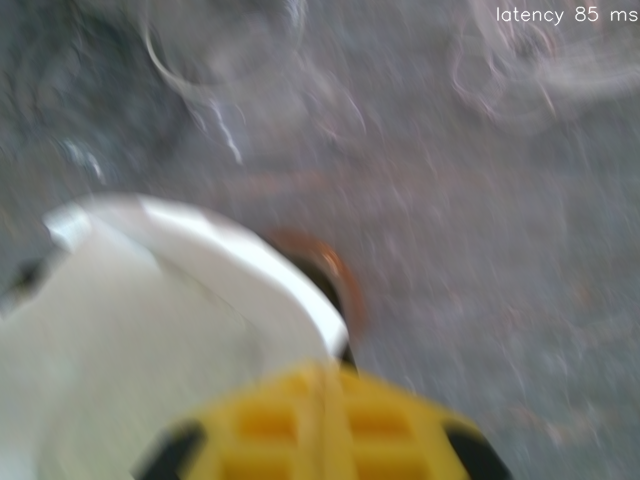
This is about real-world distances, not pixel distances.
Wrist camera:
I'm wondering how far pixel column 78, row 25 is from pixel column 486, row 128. Approximately 24.0 cm.
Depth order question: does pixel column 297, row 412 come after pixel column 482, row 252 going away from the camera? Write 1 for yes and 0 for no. 0
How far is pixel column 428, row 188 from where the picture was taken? Approximately 26.3 cm.
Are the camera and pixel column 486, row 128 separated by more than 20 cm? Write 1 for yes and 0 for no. 1
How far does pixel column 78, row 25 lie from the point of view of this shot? Approximately 18.9 cm.
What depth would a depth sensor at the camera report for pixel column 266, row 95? Approximately 19.1 cm.
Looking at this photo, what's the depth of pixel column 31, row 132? Approximately 19.9 cm.
